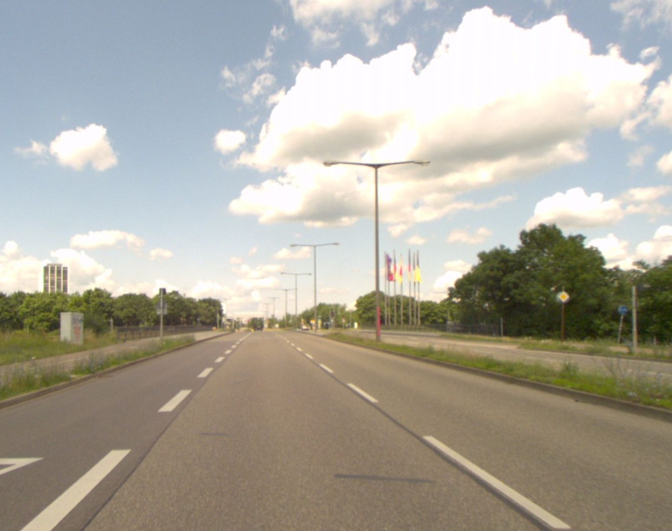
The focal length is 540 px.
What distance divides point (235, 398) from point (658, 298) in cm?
3761

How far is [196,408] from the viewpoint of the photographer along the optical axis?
10.0 m

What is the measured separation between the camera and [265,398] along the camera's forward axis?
1129 cm

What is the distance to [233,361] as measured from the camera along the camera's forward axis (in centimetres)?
2106

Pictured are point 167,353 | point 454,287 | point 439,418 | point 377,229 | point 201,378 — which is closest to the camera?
point 439,418

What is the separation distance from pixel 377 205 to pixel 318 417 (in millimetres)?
22290

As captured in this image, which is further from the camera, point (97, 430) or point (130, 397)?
point (130, 397)

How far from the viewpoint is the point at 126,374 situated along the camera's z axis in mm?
17075

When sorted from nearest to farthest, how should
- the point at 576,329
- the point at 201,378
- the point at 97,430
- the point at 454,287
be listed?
the point at 97,430
the point at 201,378
the point at 576,329
the point at 454,287

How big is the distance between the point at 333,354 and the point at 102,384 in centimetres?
1147

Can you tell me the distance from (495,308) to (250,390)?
4484 cm

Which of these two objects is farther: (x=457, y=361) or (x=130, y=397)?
(x=457, y=361)

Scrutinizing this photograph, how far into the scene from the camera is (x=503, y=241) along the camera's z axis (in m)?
53.8

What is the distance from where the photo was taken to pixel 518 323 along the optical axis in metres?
50.8

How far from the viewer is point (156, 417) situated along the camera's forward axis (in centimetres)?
906

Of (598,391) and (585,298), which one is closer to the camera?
(598,391)

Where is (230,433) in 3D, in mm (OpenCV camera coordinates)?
(-1630, 2530, 7726)

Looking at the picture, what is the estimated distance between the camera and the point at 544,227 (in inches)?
2005

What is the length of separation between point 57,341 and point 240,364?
42.4 ft

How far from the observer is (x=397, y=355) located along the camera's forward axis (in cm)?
2237

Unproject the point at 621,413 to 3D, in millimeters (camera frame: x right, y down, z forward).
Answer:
(4240, 2304, 8848)

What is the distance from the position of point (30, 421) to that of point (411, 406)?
6.91 m

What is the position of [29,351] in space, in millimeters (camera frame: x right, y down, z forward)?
(-14565, 3979, 22932)
